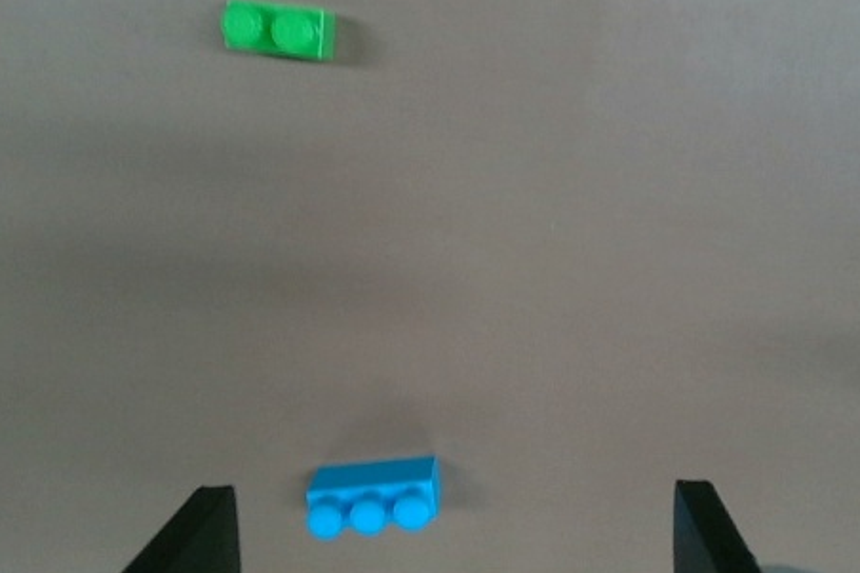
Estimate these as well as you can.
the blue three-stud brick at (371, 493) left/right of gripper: left
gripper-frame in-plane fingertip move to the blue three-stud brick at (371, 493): left: 0.09 m, down: 0.18 m
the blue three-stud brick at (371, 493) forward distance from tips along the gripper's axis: 0.37 m
